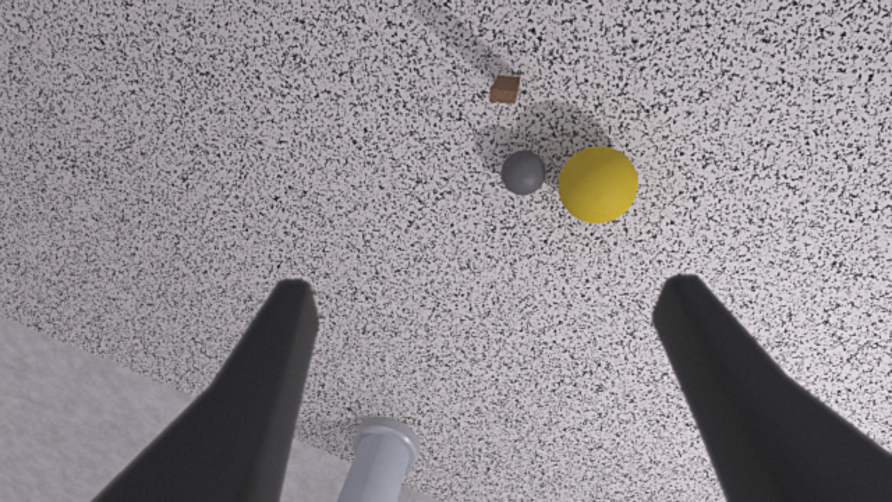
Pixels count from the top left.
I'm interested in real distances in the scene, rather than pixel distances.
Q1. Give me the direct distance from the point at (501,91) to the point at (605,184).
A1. ~11.2 centimetres

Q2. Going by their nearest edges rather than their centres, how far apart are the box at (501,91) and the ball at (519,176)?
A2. ~5.1 centimetres

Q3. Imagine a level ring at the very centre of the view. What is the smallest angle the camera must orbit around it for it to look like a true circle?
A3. ~29°

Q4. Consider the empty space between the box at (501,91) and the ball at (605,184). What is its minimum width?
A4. ~7.1 centimetres

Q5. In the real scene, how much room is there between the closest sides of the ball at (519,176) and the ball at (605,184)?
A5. ~1.2 centimetres

